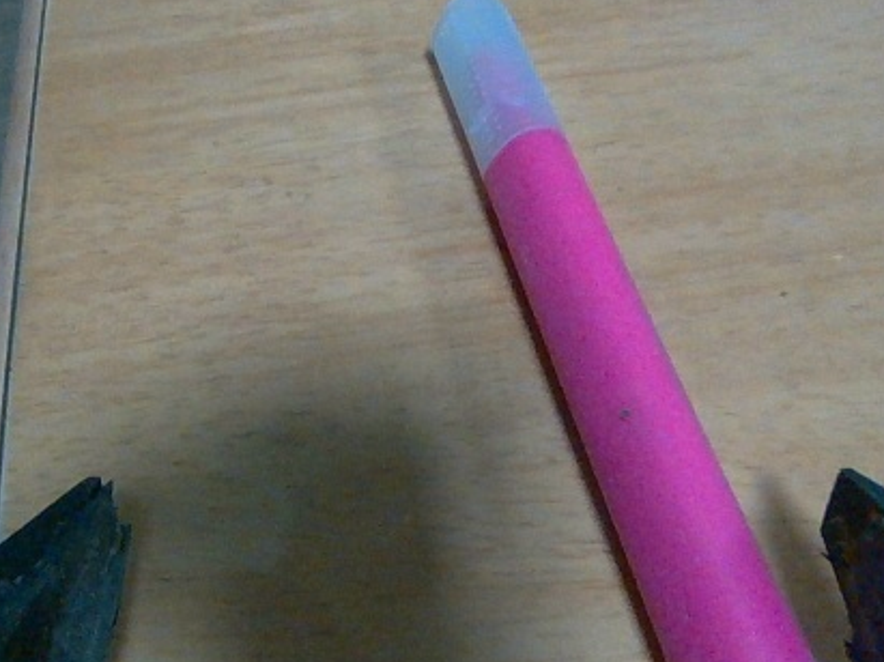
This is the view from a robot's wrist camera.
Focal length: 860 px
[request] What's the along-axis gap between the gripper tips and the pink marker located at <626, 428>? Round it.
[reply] 1 centimetre
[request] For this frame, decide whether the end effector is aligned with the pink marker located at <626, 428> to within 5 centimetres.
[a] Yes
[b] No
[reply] [a]
